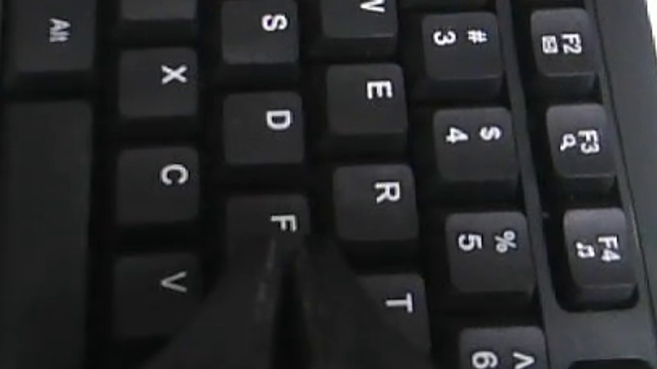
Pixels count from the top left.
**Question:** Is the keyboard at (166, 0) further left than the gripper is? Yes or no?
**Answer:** yes

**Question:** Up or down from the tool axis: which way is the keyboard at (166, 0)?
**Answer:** Move the gripper up.

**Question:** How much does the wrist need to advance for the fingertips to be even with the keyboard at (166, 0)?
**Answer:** The keyboard at (166, 0): 4.8 cm.

